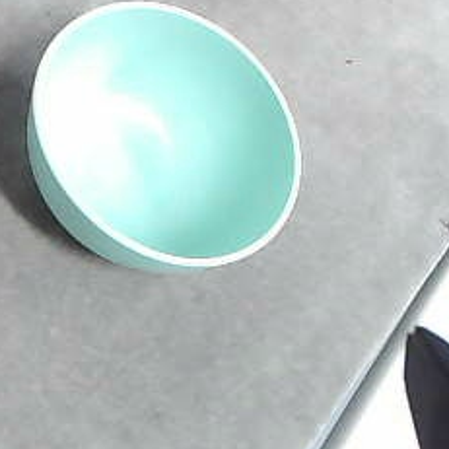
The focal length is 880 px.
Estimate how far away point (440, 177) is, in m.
0.50
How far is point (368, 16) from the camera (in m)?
0.53
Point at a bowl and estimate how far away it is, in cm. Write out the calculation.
Location: (164, 133)
Edge pixels: (26, 136), (298, 136)
Span in pixels = 298 - 26 = 272 px
Physical span ≈ 12.1 cm
Depth = focal length × physical span / span in pixels = 880 × 12.1 / 272 = 39.1 cm
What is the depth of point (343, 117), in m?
0.48
